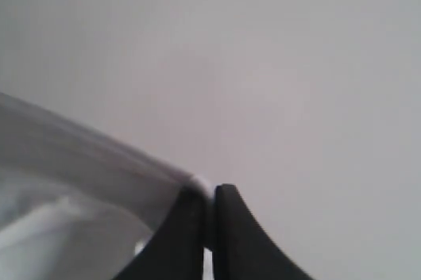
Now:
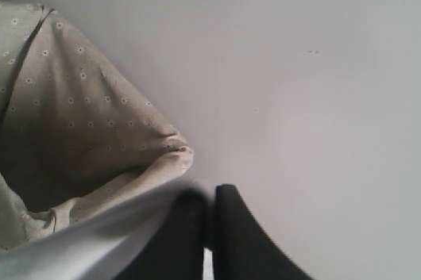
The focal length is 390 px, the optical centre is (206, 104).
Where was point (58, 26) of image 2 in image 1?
out of view
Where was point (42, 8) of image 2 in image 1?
out of view
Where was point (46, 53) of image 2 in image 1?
out of view
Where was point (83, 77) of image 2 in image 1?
out of view
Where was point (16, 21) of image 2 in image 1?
out of view
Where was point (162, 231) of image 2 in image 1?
on the gripper
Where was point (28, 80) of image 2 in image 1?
out of view
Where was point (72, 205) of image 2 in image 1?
out of view
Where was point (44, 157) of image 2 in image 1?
out of view
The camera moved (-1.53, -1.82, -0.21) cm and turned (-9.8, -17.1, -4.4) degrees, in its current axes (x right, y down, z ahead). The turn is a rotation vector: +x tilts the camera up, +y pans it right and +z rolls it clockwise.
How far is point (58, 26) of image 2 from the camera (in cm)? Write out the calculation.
Same point in image 1: out of view, so can't triangulate
Depth ≈ 56.0 cm
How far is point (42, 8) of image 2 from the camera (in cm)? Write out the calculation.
Same point in image 1: out of view, so can't triangulate
Depth ≈ 56.3 cm
